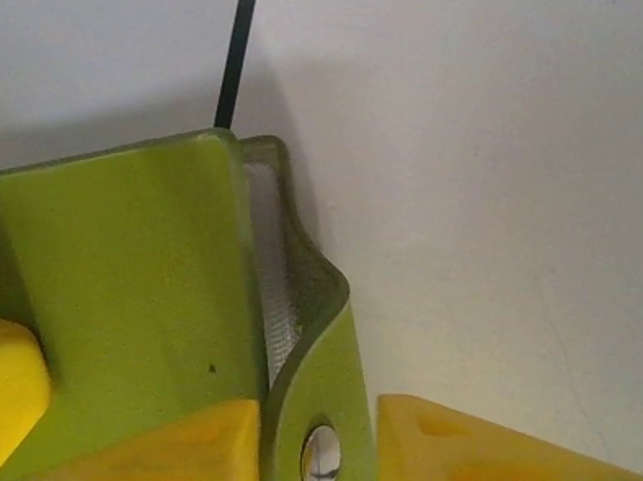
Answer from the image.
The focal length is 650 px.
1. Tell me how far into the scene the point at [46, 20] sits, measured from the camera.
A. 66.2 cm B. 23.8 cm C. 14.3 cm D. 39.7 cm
C
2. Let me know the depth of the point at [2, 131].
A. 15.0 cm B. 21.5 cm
A
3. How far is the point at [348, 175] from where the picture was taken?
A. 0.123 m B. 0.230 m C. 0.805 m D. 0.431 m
A
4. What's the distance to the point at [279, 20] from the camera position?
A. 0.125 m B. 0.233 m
A
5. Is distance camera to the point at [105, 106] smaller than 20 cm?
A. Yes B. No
A
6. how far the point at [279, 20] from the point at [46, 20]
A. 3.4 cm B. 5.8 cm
B
